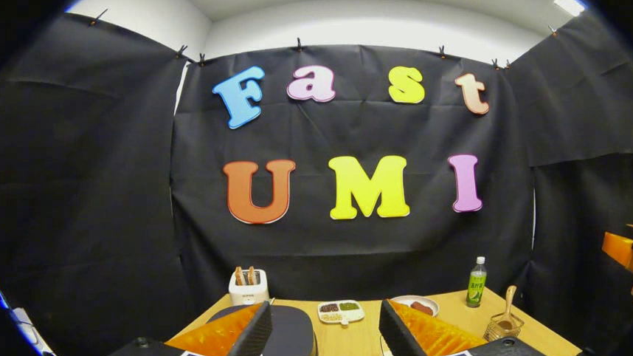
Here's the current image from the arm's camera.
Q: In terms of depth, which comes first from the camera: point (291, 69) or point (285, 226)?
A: point (285, 226)
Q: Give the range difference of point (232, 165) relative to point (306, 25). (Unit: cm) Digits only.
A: -17.2
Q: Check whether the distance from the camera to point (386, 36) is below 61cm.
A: no
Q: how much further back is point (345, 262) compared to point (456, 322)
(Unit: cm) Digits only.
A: 42.8
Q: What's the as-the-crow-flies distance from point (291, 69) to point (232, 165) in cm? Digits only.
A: 67.4
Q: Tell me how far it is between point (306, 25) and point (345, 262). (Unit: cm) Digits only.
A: 162.7
